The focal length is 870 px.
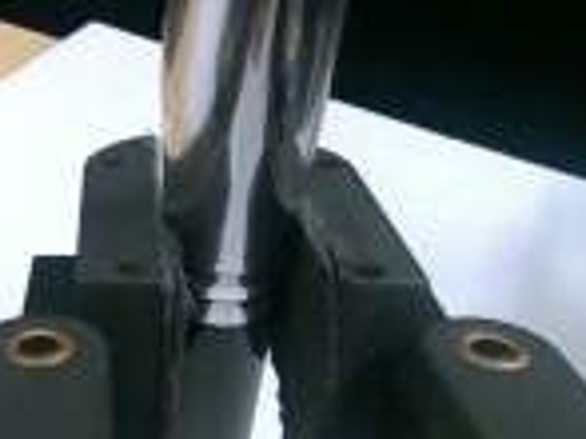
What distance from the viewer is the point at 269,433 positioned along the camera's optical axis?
0.332 m

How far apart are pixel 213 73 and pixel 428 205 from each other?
1.368 ft

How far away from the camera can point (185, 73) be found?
7.8cm

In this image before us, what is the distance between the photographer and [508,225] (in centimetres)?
48.9

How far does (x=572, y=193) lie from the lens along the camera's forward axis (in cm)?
52.9

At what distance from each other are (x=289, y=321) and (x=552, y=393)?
2.9 cm

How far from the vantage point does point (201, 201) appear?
85 millimetres

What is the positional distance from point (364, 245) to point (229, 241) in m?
0.013

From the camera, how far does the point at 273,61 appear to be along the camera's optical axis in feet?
0.247

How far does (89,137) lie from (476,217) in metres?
0.213

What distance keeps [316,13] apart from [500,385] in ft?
0.109

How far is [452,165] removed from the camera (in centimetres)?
52.6

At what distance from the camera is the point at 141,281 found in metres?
0.076

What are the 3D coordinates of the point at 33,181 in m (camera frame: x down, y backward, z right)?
(-0.019, -0.422, -0.131)

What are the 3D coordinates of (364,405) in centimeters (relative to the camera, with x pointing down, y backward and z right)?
(1.7, -8.4, 0.6)

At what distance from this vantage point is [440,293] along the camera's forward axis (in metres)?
0.426

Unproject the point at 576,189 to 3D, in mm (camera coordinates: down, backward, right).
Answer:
(-18, -533, 159)
